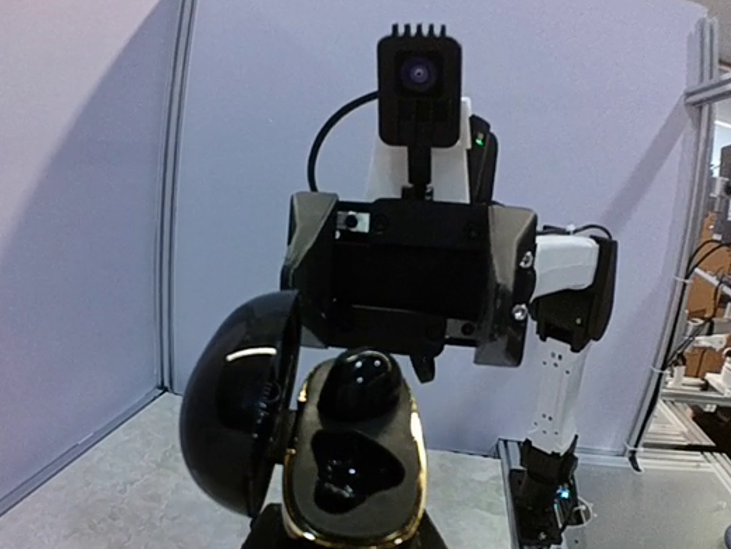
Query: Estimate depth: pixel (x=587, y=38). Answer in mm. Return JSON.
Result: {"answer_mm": 735}
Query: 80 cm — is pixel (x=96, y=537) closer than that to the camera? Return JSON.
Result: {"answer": true}
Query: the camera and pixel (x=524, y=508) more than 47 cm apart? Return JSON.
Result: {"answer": true}
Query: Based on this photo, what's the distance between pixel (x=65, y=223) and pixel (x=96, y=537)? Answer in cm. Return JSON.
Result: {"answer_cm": 47}
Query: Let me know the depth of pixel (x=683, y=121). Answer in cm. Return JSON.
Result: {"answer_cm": 73}
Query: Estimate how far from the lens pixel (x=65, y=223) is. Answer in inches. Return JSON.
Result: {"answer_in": 25}
